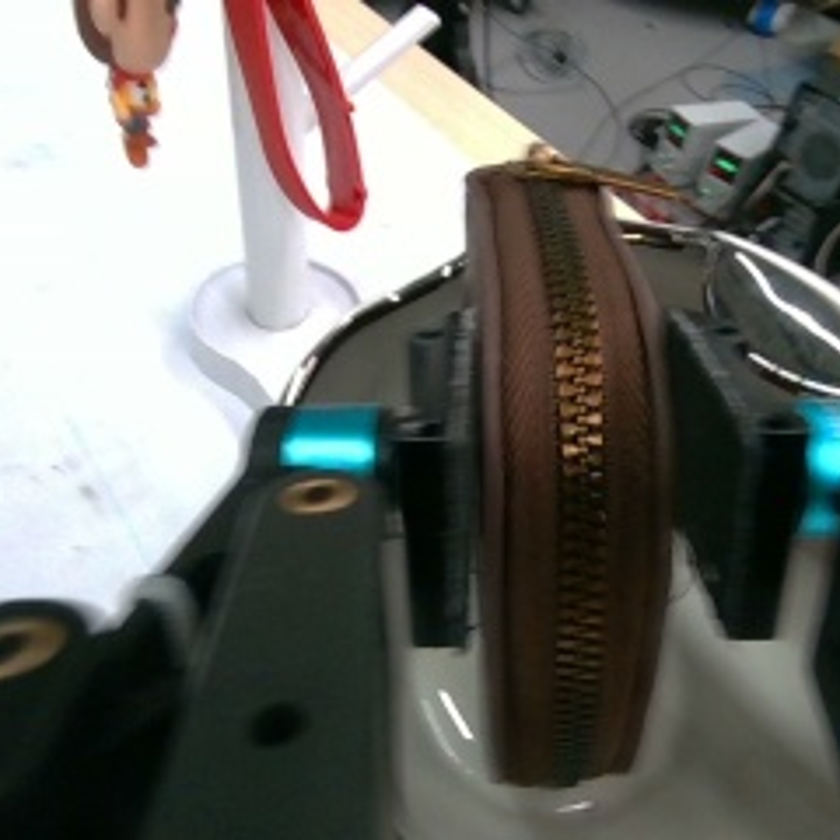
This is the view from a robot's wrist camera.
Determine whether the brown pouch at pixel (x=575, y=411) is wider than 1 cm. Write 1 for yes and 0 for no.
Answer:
1
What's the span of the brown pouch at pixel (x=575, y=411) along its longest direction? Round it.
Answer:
The object referred to as the brown pouch at pixel (x=575, y=411) is roughly 11 cm long.
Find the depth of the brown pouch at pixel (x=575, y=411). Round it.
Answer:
In camera coordinates, the brown pouch at pixel (x=575, y=411) has a depth of 10 cm.
